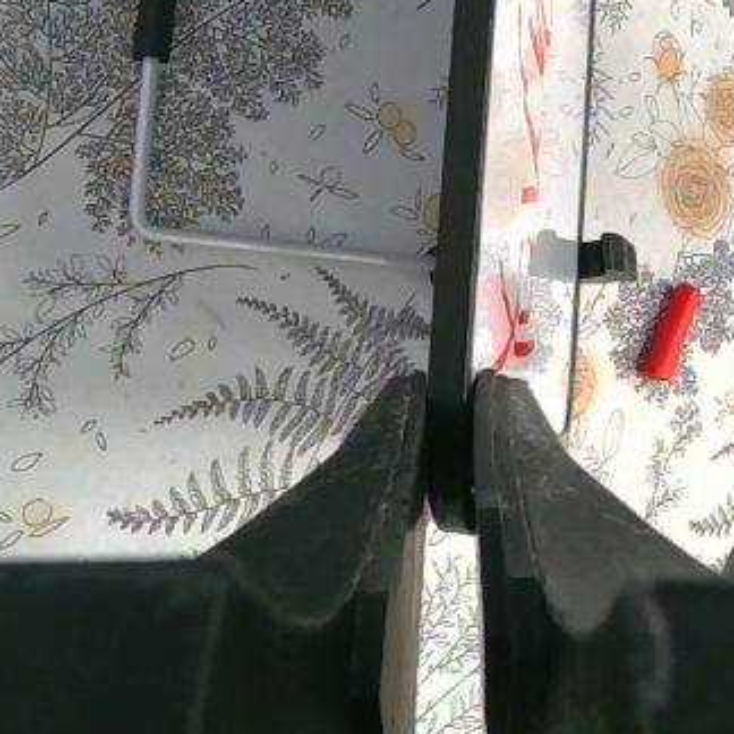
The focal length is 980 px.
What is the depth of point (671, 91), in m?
0.41
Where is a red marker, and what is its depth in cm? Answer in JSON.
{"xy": [680, 302], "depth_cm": 39.2}
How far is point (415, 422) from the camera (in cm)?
11.6
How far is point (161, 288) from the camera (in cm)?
28.4
